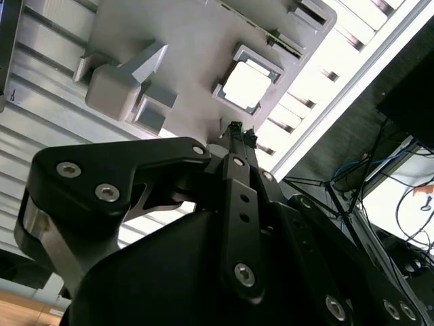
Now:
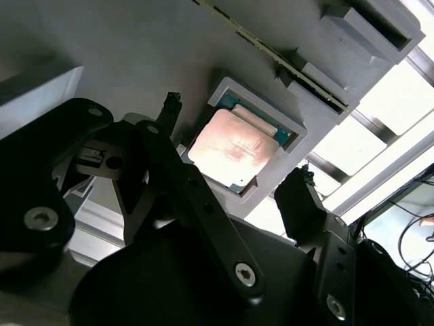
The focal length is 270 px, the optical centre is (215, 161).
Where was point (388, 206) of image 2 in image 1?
[383, 179]
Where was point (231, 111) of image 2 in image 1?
[245, 62]
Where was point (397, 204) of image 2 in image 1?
[390, 176]
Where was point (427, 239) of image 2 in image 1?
[422, 208]
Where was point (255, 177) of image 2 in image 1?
[259, 102]
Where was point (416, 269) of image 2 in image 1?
[414, 238]
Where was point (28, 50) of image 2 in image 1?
[140, 37]
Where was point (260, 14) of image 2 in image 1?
[257, 12]
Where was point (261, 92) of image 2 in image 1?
[260, 53]
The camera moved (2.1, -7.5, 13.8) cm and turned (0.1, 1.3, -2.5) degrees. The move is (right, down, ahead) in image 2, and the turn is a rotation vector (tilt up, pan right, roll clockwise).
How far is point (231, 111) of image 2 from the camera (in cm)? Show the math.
Match in image 1: (245, 62)
Lens distortion: small
With the camera's turn undone = (245, 62) rotated by (-0.1, -1.3, 2.5) degrees = (243, 64)
Shift in y = 64 − 111 = -47 px
Pixels from centre = 64 − 161 = -97 px
Depth = (focal length × move down − pixels from centre × move ahead) / shift = (270 × (-7.5) − (-97) × 13.8) / (-47) = (-2025 − (-1338.6)) / (-47) = -686.4 / (-47) = 14.6 cm
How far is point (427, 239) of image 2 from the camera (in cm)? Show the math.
Match in image 1: (422, 208)
Lens distortion: small
With the camera's turn undone = (422, 208) rotated by (-0.1, -1.3, 2.5) degrees = (410, 216)
Shift in y = 216 − 239 = -23 px
Pixels from centre = 216 − 161 = 55 px
Depth = (focal length × move down − pixels from centre × move ahead) / shift = (270 × (-7.5) − 55 × 13.8) / (-23) = (-2025 − 759) / (-23) = -2784 / (-23) = 121.0 cm
